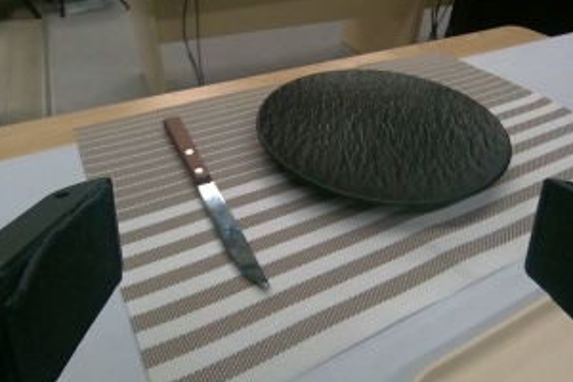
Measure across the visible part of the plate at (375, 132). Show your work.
Real size ≈ 20.2 cm
Edge pixels: (258, 112), (509, 162)
Apparent size = √((509 - 258)² + (162 - 112)²) = 256 px
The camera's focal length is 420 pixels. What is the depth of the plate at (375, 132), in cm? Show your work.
Distance from the camera = focal length · real size / apparent size = 420 · 20.2 / 256 = 33.1 cm
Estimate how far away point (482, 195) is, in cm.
31.5
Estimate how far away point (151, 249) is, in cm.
26.7
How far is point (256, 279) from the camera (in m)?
0.246
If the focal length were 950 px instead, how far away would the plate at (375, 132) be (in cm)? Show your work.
Distance from the camera = focal length · real size / apparent size = 950 · 20.2 / 256 = 75.0 cm
